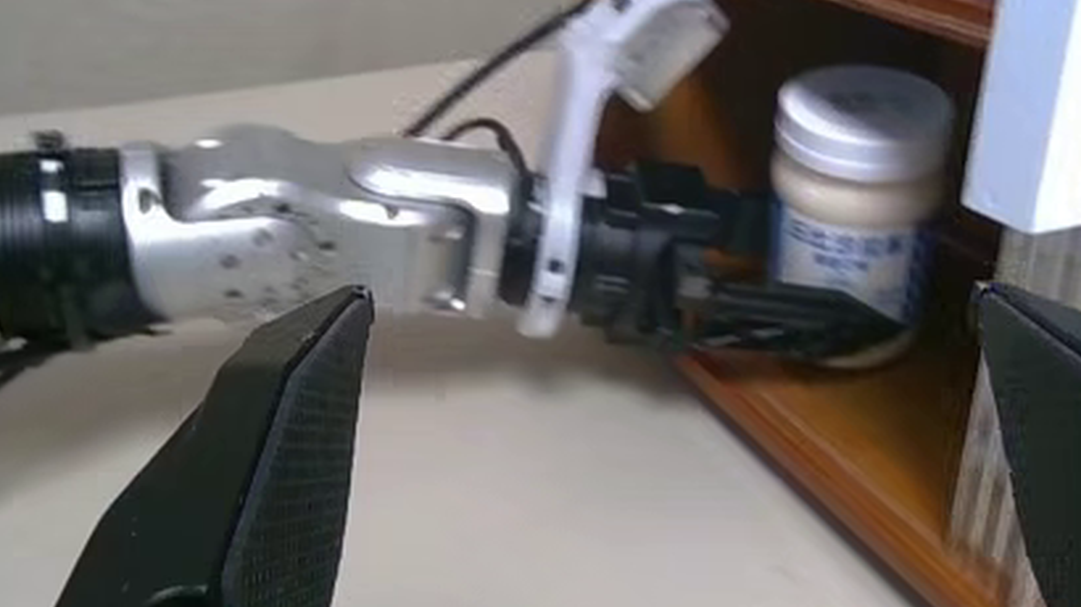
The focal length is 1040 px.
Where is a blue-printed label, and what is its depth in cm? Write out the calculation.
Location: (876, 267)
Edge pixels: (774, 252), (925, 277)
Apparent span = sqrt((925 - 774)^2 + (277 - 252)^2) = 153 px
Actual span ≈ 4.8 cm
Distance from the camera = focal length * actual span / apparent span = 1040 * 4.8 / 153 = 32.6 cm
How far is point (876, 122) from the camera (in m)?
0.31
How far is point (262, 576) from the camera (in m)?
0.07
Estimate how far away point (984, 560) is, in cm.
24.6
